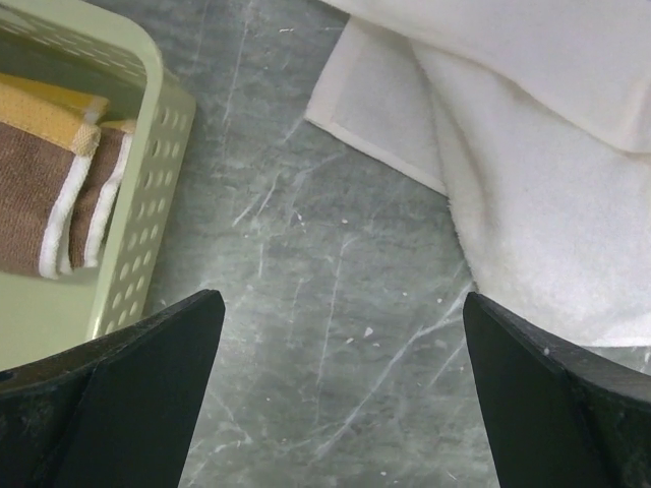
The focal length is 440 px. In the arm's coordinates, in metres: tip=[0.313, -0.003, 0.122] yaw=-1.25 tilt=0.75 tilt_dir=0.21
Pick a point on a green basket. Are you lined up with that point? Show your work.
Green basket: pixel (9, 319)
Going straight down, the gripper lands at: (332, 248)
Error right in the picture: about -0.188 m
Error up in the picture: about -0.041 m
Picture right, in the arm's axes = (cos(yaw), sin(yaw)) = (cos(-1.25), sin(-1.25)) = (0.315, -0.949)
Picture up, in the arm's axes = (-sin(yaw), cos(yaw)) = (0.949, 0.315)
Move = error right * picture right + error up * picture up = -0.188 * (0.315, -0.949) + (-0.041) * (0.949, 0.315) = (-0.098, 0.165) m
Target = tip + move = (0.313, -0.003) + (-0.098, 0.165) = (0.215, 0.162) m
Length of the move = sqrt((-0.098)^2 + 0.165^2) = 0.192 m
Lined up (within 0.02 m)? 0.192 >= 0.02, so no
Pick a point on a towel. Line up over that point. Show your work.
Towel: pixel (590, 119)
Going straight down, the gripper lands at: (332, 248)
Error right in the picture: about 0.158 m
Error up in the picture: about 0.079 m
Picture right, in the arm's axes = (cos(yaw), sin(yaw)) = (cos(-1.25), sin(-1.25)) = (0.315, -0.949)
Picture up, in the arm's axes = (-sin(yaw), cos(yaw)) = (0.949, 0.315)
Move = error right * picture right + error up * picture up = 0.158 * (0.315, -0.949) + 0.079 * (0.949, 0.315) = (0.125, -0.125) m
Target = tip + move = (0.313, -0.003) + (0.125, -0.125) = (0.438, -0.128) m
Length of the move = sqrt(0.125^2 + (-0.125)^2) = 0.177 m
Already lined up (within 0.02 m)? 0.177 >= 0.02, so no
